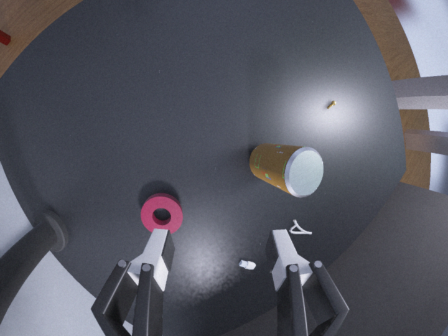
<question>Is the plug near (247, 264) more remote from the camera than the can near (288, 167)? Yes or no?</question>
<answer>yes</answer>
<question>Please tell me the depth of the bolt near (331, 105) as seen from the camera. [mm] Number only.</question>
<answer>342</answer>
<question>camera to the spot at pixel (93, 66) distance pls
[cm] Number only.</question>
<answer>22.5</answer>
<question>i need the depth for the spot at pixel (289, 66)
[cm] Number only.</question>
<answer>31.2</answer>
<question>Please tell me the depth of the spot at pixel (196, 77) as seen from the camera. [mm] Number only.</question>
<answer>275</answer>
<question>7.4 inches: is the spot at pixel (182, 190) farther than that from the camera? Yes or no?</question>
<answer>yes</answer>
